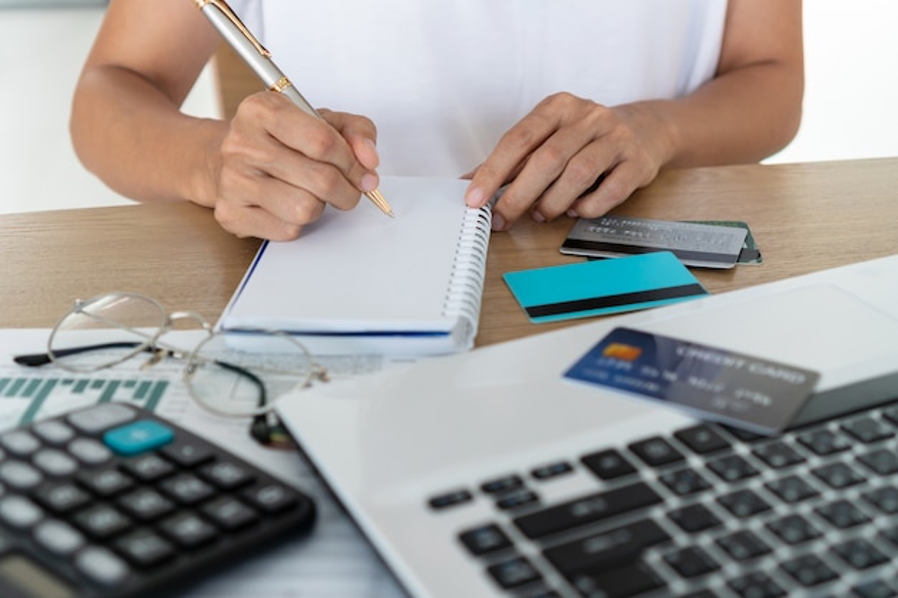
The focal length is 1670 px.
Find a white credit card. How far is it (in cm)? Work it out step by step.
Position in the image: (656, 240)
Endpoints: (568, 234), (742, 245)
Apparent size = sqrt((742 - 568)**2 + (245 - 234)**2) = 174 px
Real size ~ 8.3 cm
Depth = focal length * real size / apparent size = 1670 * 8.3 / 174 = 79.7 cm
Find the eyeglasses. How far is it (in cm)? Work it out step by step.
Position in the image: (205, 364)
Endpoints: (56, 324), (326, 379)
Apparent size = sqrt((326 - 56)**2 + (379 - 324)**2) = 276 px
Real size ~ 11.4 cm
Depth = focal length * real size / apparent size = 1670 * 11.4 / 276 = 69.0 cm
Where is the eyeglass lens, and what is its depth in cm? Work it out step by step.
Position in the image: (105, 331)
Endpoints: (49, 352), (164, 310)
Apparent size = sqrt((164 - 49)**2 + (352 - 310)**2) = 122 px
Real size ~ 5.2 cm
Depth = focal length * real size / apparent size = 1670 * 5.2 / 122 = 71.2 cm
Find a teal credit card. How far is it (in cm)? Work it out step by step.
Position in the image: (603, 287)
Endpoints: (514, 294), (696, 278)
Apparent size = sqrt((696 - 514)**2 + (294 - 278)**2) = 183 px
Real size ~ 8.2 cm
Depth = focal length * real size / apparent size = 1670 * 8.2 / 183 = 74.8 cm
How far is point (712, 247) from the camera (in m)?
0.789
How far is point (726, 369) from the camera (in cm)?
64.1
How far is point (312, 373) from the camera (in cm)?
67.9
